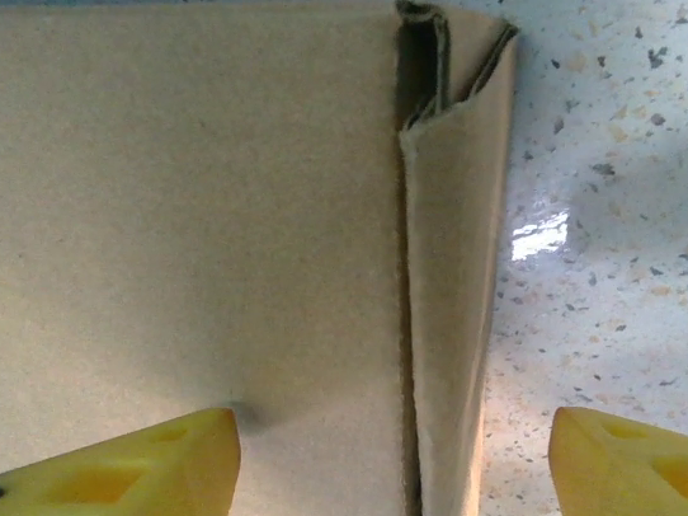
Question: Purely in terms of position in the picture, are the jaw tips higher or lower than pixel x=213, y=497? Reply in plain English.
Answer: In the picture, the jaw tips appear higher than pixel x=213, y=497.

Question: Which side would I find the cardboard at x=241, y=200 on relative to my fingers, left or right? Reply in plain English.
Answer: Left, as far as I can tell.

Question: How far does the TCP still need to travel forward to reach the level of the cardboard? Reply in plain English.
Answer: 0.5 inches ahead.

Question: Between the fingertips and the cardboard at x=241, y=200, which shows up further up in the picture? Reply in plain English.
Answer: The cardboard at x=241, y=200 is further up in the picture.

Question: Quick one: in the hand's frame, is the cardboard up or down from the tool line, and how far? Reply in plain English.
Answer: Go 1.6 inches up.

